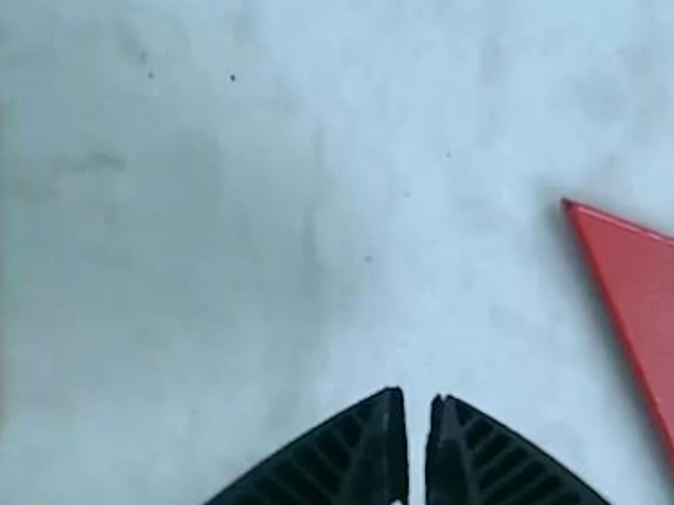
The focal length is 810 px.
Is the surface at (233, 273) less than 10 centimetres out from the lens? Reply YES or NO. NO
Calculate the distance from the surface at (615, 266) to the surface at (233, 273). A string stretched from the surface at (615, 266) to the surface at (233, 273) would measure 7 centimetres.
Seen from the camera, which is farther off, the surface at (615, 266) or the surface at (501, 459)? Of the surface at (615, 266) and the surface at (501, 459), the camera is farther from the surface at (615, 266).
Give me the range from the camera to the surface at (460, 123). Relative to the camera, the surface at (460, 123) sits at a depth of 14 centimetres.
From this vantage point, how far off is the surface at (446, 202)? Along the camera's viewing axis, the surface at (446, 202) is 14 centimetres out.
What's the z-distance of the surface at (231, 154) from the camera? The camera sees the surface at (231, 154) at a depth of 15 centimetres.
